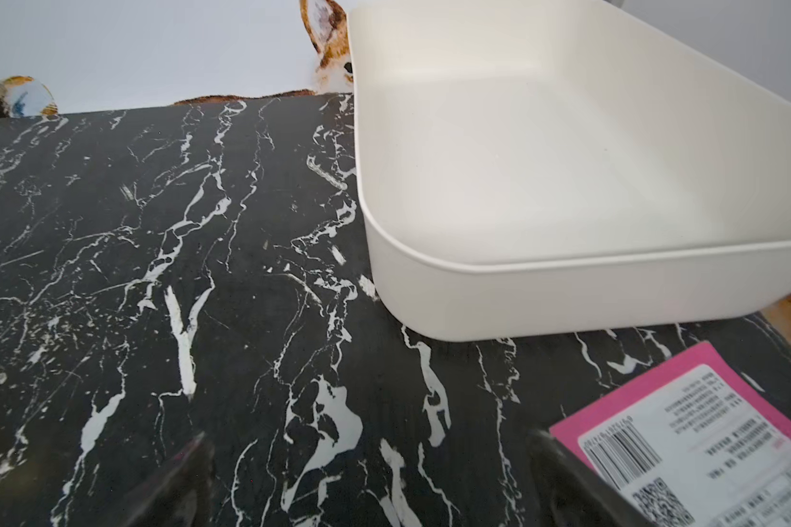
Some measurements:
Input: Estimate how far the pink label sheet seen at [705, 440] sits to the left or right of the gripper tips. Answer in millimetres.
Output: right: 154 mm
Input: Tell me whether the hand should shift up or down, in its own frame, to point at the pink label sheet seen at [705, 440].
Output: down
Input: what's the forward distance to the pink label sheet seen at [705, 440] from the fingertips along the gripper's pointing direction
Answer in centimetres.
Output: 4.0 cm
